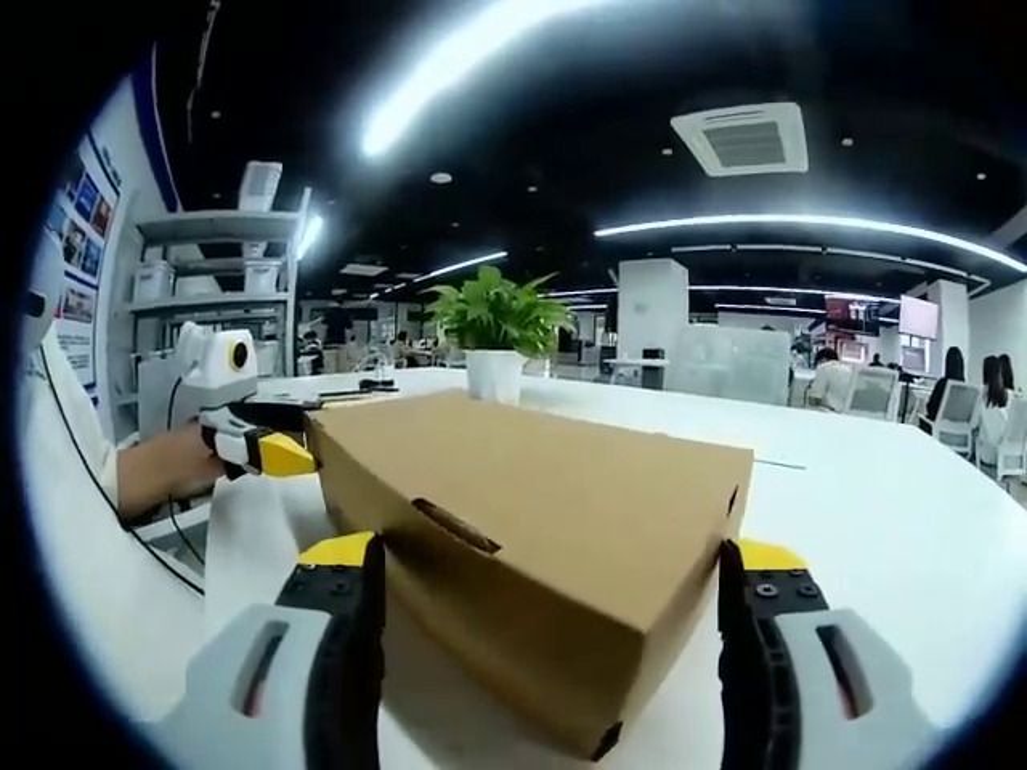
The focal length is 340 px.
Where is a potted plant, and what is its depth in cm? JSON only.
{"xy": [498, 320], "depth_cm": 77.0}
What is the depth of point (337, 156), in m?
2.070
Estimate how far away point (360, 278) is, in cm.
528.9
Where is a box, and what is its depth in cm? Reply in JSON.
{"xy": [554, 541], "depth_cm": 8.9}
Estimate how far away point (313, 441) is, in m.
0.203
